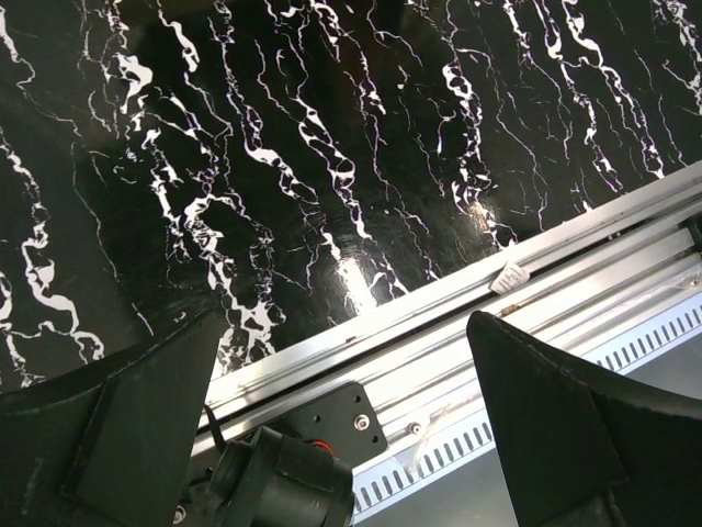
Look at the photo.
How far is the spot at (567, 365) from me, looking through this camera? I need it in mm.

~97 millimeters

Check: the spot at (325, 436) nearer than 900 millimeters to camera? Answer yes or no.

yes

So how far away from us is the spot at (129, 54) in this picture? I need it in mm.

~395 millimeters

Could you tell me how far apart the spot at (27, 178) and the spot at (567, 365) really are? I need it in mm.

~442 millimeters

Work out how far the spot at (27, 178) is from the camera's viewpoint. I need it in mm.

~369 millimeters

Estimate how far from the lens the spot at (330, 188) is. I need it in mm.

~415 millimeters

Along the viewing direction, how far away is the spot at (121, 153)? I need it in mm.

~385 millimeters

